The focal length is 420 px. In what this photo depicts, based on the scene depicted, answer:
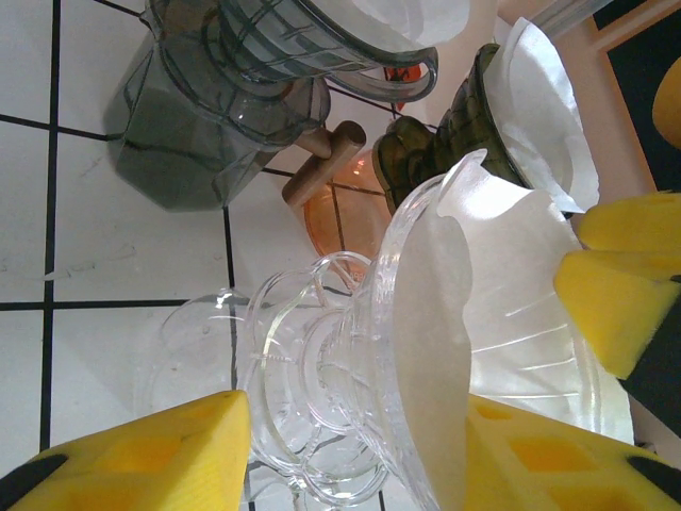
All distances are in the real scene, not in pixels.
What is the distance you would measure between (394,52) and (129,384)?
0.669ft

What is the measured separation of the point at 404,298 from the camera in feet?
0.266

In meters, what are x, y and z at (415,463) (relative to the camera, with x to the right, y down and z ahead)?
(0.014, 0.038, 0.078)

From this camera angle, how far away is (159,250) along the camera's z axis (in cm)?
25.0

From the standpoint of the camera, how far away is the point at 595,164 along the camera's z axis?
2.314 ft

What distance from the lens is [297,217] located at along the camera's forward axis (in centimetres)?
32.3

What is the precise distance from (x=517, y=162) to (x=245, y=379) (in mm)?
197

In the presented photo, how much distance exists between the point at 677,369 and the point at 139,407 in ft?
0.749

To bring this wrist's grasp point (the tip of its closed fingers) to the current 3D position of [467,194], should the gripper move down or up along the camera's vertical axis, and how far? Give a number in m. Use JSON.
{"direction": "up", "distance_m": 0.051}

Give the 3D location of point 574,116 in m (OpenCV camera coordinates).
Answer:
(0.146, -0.088, 0.259)

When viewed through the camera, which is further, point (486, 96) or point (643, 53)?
point (643, 53)

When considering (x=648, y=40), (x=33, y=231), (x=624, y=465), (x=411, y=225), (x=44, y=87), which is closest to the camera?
(x=624, y=465)

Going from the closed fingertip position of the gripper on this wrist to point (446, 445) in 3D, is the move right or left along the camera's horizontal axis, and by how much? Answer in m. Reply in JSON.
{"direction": "right", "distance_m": 0.019}

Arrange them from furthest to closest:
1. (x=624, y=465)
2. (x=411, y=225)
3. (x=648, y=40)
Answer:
(x=648, y=40), (x=411, y=225), (x=624, y=465)

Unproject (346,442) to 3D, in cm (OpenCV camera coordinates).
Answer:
(0.5, 12.5, 28.4)

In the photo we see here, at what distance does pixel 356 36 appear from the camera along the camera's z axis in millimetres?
136

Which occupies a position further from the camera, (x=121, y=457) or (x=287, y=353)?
(x=287, y=353)

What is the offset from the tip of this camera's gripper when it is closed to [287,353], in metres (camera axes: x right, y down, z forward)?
(-0.035, 0.030, 0.189)

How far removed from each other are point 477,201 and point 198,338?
0.634 feet

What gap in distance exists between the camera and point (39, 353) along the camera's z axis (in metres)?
0.200

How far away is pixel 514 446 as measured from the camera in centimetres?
6.9

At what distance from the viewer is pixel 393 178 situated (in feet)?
0.838

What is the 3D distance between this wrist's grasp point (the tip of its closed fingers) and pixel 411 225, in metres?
0.044

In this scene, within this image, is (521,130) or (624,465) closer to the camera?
(624,465)

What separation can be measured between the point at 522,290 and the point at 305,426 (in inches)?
7.23

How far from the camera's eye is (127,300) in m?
0.231

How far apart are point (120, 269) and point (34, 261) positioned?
0.040 m
